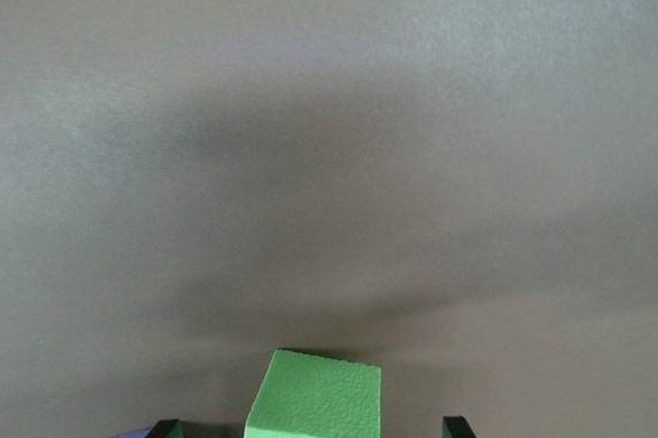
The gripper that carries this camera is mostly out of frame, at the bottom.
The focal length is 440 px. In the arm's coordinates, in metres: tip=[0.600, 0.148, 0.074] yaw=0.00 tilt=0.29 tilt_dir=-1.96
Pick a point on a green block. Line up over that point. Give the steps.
Green block: pixel (313, 423)
Where the gripper would land: (337, 321)
Offset right in the image ~ -0.006 m
Offset up in the image ~ -0.026 m
Image right, in the arm's axes = (cos(yaw), sin(yaw)) = (cos(0.00), sin(0.00)) = (1.000, 0.000)
Image up, in the arm's axes = (-sin(yaw), cos(yaw)) = (0.000, 1.000)
Move = offset right * image right + offset up * image up = -0.006 * (1.000, 0.000) + (-0.026) * (0.000, 1.000) = (-0.006, -0.026) m
Target = tip + move = (0.600, 0.148) + (-0.006, -0.026) = (0.594, 0.122) m
Length of the move = sqrt((-0.006)**2 + (-0.026)**2) = 0.027 m
Already lined up (within 0.02 m)? 0.027 >= 0.02, so no
